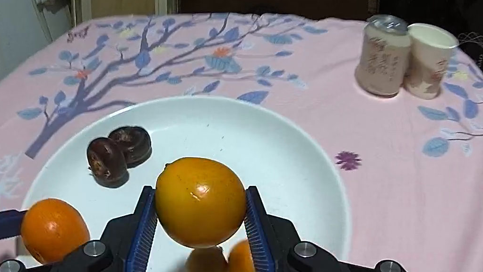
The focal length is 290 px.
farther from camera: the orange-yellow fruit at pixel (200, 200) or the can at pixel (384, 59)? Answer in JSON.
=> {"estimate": "can"}
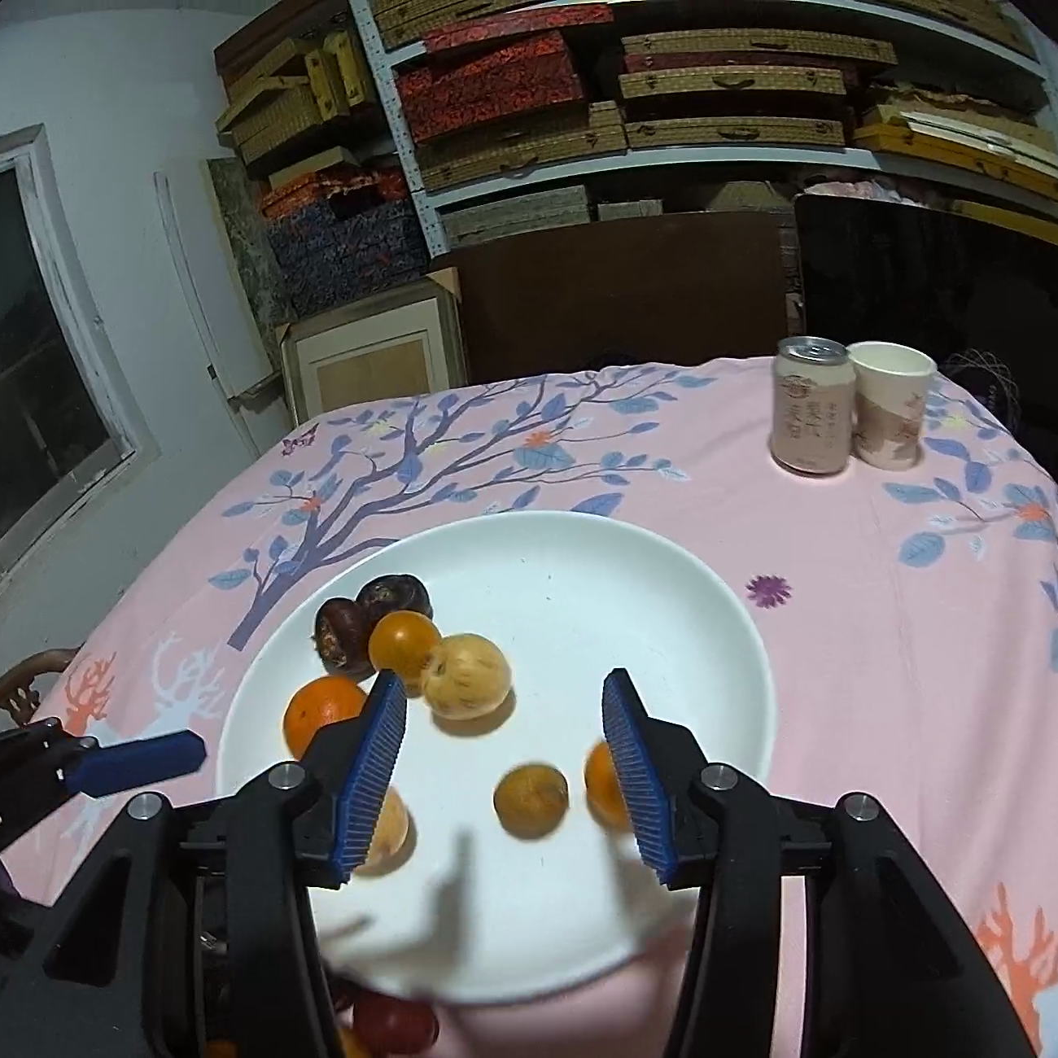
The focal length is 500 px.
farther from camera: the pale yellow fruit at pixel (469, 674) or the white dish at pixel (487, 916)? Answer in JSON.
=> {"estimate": "pale yellow fruit"}
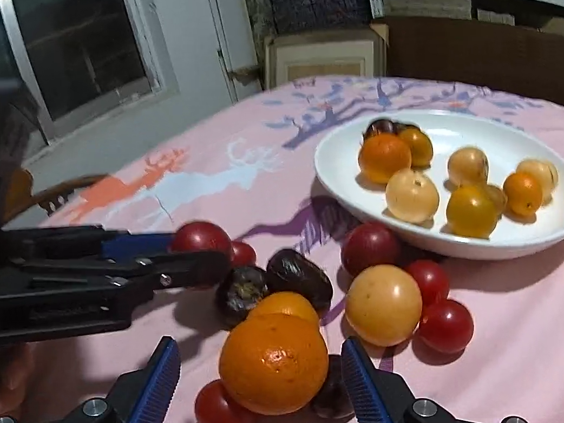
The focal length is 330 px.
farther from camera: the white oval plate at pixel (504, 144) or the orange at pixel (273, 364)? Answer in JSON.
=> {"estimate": "white oval plate"}
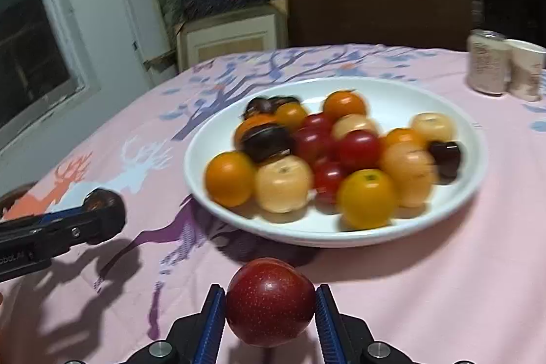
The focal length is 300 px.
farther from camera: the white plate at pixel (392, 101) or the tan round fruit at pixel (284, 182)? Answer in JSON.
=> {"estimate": "white plate"}
